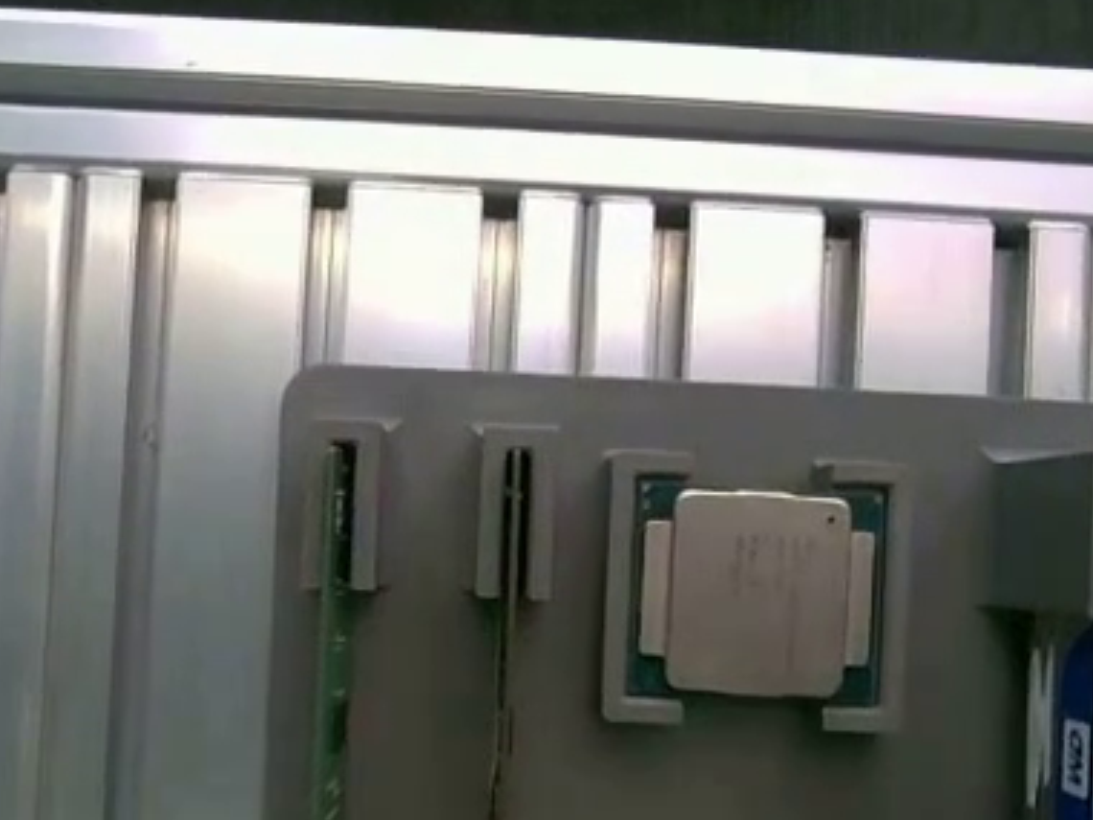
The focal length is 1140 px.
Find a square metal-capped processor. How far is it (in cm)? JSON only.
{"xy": [760, 574], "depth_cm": 24.0}
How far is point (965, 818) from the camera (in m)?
0.253
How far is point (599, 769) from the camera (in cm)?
25.1
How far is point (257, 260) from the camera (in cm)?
26.1
